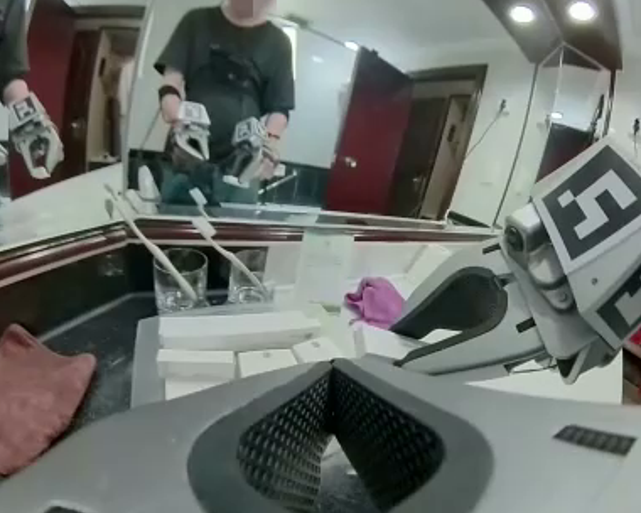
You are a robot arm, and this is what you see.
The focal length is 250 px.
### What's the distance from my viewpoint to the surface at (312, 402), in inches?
approximately 3.5 in

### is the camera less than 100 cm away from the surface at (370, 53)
no

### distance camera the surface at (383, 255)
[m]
approximately 0.613 m

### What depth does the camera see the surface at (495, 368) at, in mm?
approximately 129 mm

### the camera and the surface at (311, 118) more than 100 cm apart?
yes

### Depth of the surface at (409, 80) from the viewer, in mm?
approximately 1806 mm

